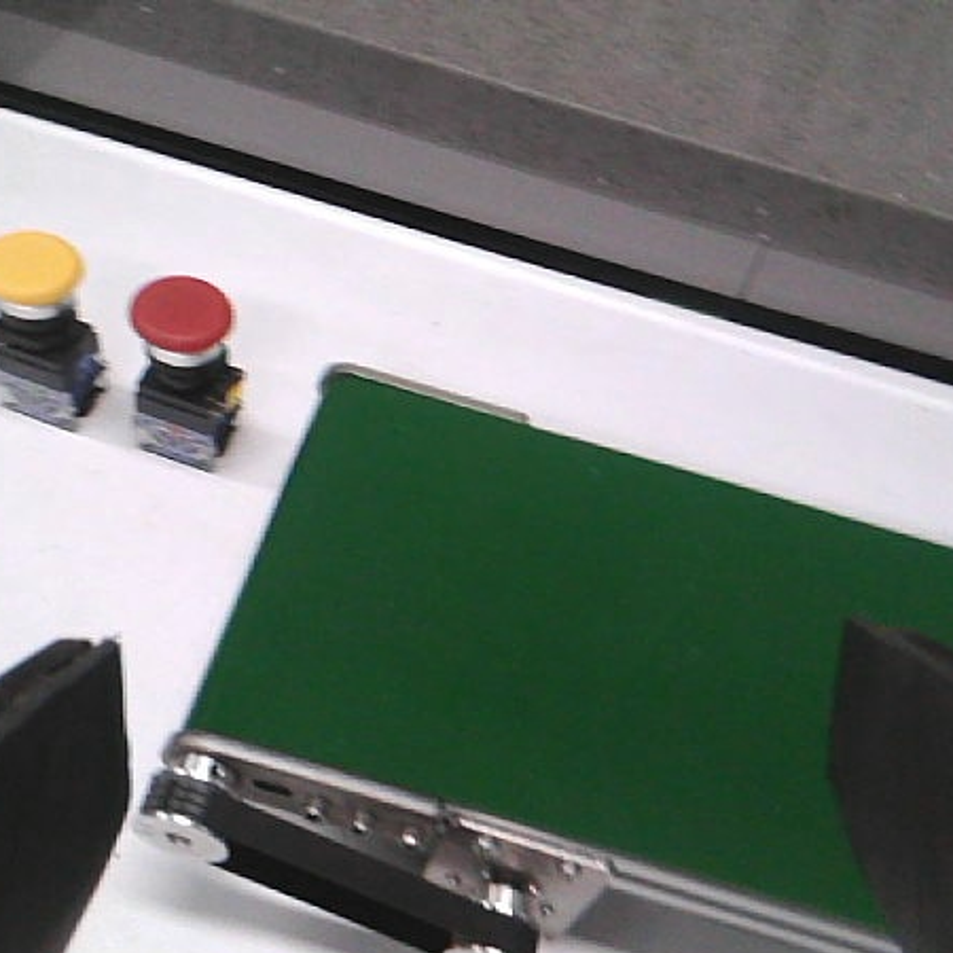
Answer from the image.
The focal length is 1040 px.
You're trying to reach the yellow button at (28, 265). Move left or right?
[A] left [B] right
[A] left

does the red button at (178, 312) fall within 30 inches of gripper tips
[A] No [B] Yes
[B] Yes

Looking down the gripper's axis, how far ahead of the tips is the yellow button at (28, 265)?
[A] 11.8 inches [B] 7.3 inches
[A] 11.8 inches

